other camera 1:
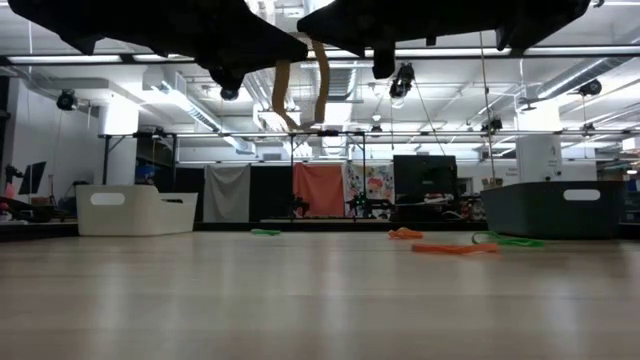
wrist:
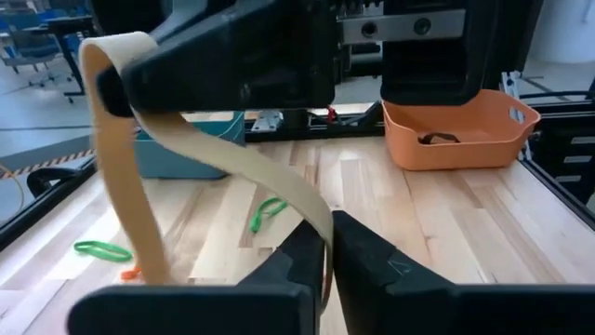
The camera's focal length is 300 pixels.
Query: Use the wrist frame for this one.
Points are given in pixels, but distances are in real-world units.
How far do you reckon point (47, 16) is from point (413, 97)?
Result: The real-world distance between point (47, 16) and point (413, 97) is approximately 198.5 in.
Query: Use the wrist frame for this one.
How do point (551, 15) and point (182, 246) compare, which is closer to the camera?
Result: In the depth comparison of point (551, 15) and point (182, 246), the closer one is point (182, 246).
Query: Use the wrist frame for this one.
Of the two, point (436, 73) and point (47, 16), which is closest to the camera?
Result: Depth-wise, of point (436, 73) and point (47, 16), the nearer is point (436, 73).
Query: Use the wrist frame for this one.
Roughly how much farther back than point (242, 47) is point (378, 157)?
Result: Along the depth axis, point (378, 157) lies beyond point (242, 47) by 16.1 in.
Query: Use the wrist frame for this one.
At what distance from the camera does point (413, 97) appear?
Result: The picture puts point (413, 97) at a depth of 5.1 in.
